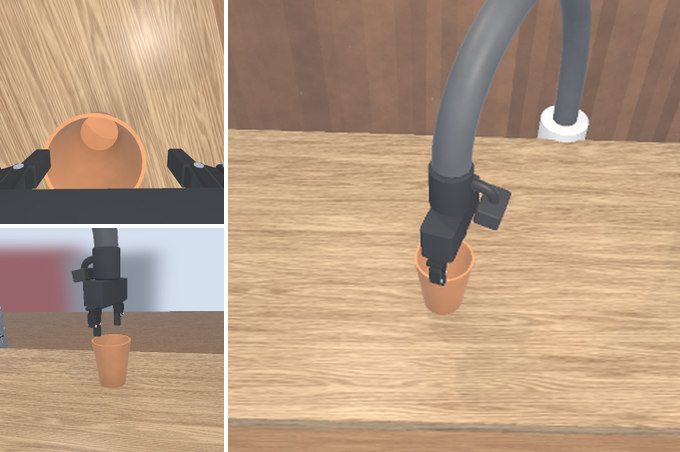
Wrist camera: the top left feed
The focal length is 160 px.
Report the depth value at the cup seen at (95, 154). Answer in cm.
20.6 cm

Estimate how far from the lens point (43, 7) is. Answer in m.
0.193 m

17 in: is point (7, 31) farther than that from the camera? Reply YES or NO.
NO

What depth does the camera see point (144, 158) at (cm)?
12.3 cm

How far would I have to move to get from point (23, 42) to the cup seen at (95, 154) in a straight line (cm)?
16.9 cm

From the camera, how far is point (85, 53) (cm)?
20.2 cm

